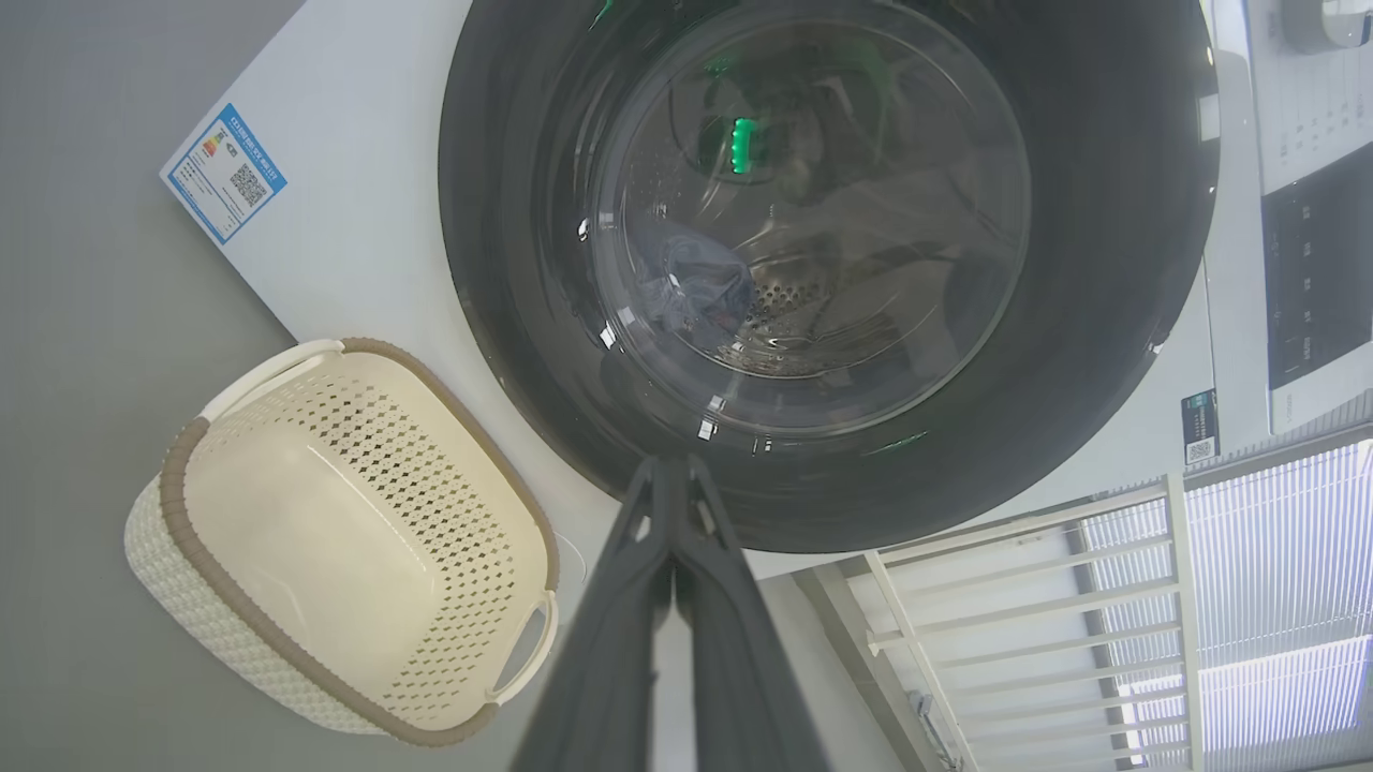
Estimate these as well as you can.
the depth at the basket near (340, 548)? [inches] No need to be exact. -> 19 in
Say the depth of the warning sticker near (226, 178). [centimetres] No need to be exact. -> 40 cm
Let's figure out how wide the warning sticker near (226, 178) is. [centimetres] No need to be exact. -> 7 cm
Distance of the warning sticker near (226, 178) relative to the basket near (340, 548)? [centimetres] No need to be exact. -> 33 cm
